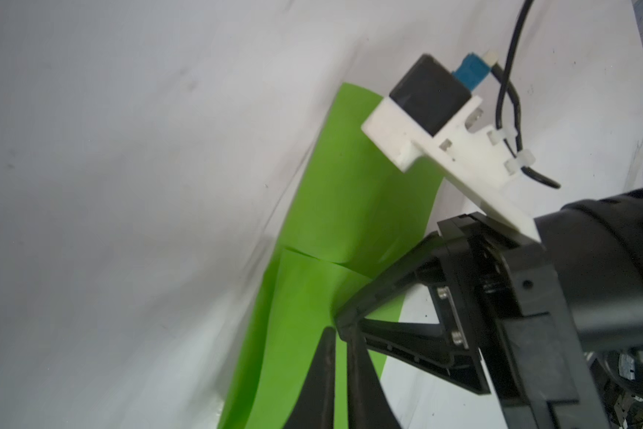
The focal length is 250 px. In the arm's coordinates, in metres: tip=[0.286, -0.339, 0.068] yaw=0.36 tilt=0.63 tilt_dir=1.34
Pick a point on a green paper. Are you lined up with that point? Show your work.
Green paper: pixel (356, 220)
Going straight down, the gripper lands at: (302, 297)
Gap right in the picture ≈ 0.036 m
Gap up in the picture ≈ 0.042 m
Picture right, in the arm's axes = (cos(yaw), sin(yaw)) = (cos(0.36), sin(0.36)) = (0.936, 0.352)
Picture up, in the arm's axes = (-sin(yaw), cos(yaw)) = (-0.352, 0.936)
Move = gap right × picture right + gap up × picture up = 0.036 × (0.936, 0.352) + 0.042 × (-0.352, 0.936) = (0.019, 0.052) m
Goal = tip + move = (0.286, -0.339) + (0.019, 0.052) = (0.305, -0.287) m
Distance to move = √(0.019² + 0.052²) = 0.055 m
Lined up (within 0.02 m)? 0.055 ≥ 0.02, so no
